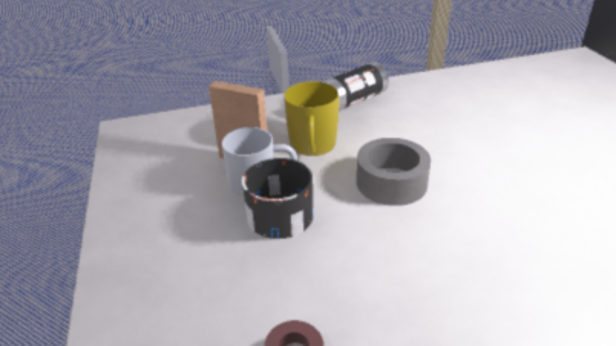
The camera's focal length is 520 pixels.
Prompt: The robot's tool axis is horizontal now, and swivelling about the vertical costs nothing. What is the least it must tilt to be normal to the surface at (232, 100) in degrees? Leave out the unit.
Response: 0

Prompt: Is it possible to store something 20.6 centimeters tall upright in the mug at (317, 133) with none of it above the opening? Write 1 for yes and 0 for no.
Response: 0

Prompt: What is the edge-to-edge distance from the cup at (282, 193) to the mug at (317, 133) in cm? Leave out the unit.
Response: 7.0

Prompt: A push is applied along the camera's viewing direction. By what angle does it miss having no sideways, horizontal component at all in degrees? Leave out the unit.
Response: 53

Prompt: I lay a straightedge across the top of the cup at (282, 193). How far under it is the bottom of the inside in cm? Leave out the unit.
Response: 6.5

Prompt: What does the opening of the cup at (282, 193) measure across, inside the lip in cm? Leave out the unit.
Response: 9.0

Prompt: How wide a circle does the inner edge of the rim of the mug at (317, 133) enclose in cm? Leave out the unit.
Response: 8.6

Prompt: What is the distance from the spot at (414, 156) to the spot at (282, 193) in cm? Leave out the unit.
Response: 20.6

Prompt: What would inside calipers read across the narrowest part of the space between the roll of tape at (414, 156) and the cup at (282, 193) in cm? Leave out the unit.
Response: 7.9

